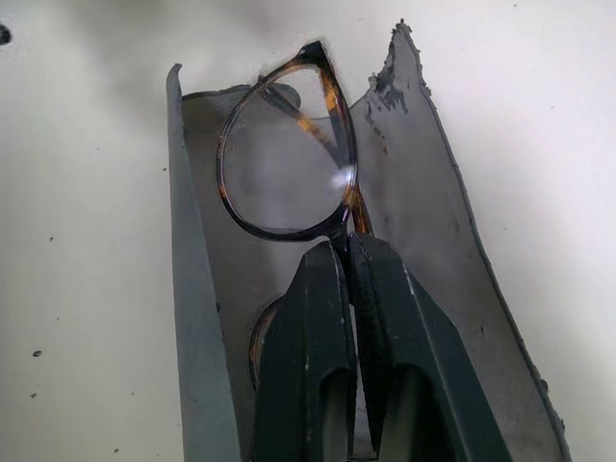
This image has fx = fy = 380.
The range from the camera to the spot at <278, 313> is 7.1 centimetres.
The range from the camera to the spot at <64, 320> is 13.9 centimetres.
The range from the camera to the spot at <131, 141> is 17.1 centimetres.
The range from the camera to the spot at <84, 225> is 15.5 centimetres.
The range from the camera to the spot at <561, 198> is 17.1 centimetres.
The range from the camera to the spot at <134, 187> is 16.1 centimetres.
